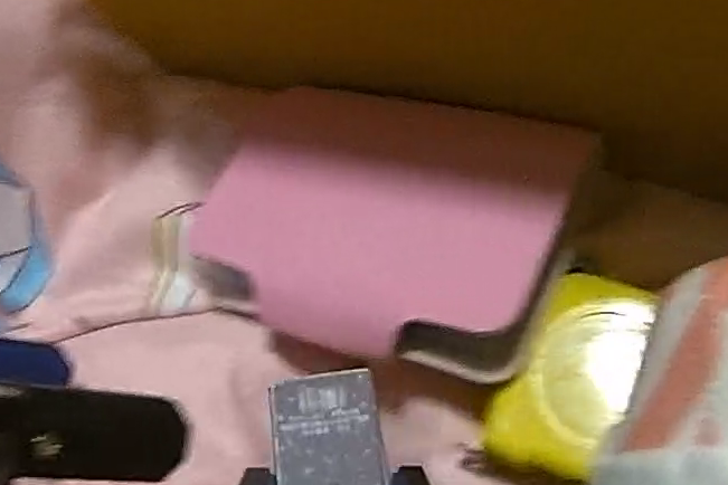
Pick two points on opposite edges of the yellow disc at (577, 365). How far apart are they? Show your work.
Real size ≈ 5.3 cm
Edges: (520, 474), (622, 283)
Size in pixels = √((622 − 520)² + (474 − 283)²) = 217 px
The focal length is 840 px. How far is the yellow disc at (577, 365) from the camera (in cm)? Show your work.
Distance = focal length × real size ÷ size in pixels = 840 × 5.3 ÷ 217 = 20.5 cm
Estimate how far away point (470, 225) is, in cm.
20.5
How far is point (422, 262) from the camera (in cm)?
20.5
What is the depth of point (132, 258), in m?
0.260
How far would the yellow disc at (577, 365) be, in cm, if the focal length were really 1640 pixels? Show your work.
Distance = focal length × real size ÷ size in pixels = 1640 × 5.3 ÷ 217 = 40.1 cm
